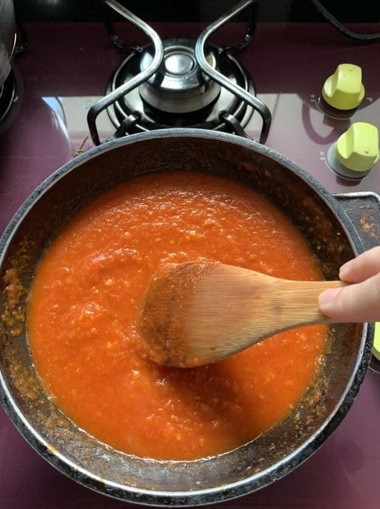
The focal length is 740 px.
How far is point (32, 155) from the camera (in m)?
0.601
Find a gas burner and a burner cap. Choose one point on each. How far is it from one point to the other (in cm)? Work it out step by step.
Gas burner: pixel (180, 90), depth ≈ 56.9 cm
Burner cap: pixel (179, 79), depth ≈ 57.0 cm
Difference across the image ≈ 0.9 cm
Depth difference = 57.0 - 56.9 = 0.1 cm
Total distance = √(difference across the image² + depth difference²) = √(0.9² + 0.1²) = 0.9 cm
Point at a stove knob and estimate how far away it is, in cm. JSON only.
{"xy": [355, 150], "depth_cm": 57.3}
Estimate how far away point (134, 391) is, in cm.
50.0
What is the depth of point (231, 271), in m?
0.471
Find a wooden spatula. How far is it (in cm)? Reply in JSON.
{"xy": [221, 311], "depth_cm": 46.6}
